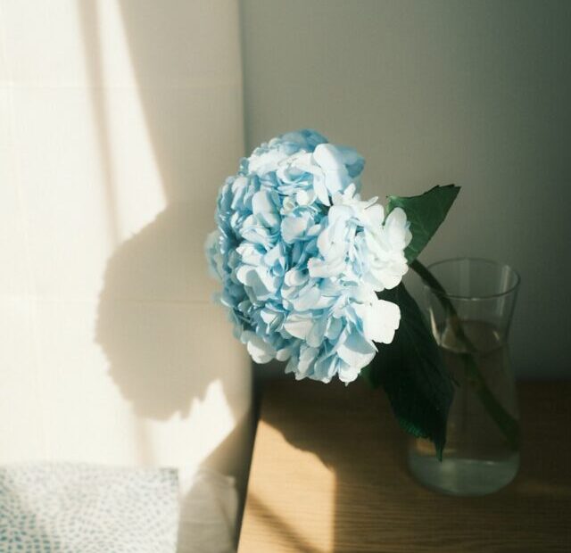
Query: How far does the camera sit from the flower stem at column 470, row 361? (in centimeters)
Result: The flower stem at column 470, row 361 sits about 83.1 cm away.
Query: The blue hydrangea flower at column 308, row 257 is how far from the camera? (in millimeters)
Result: Its depth is about 720 mm.
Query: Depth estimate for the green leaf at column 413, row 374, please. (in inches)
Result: Roughly 30.9 in from the viewpoint.
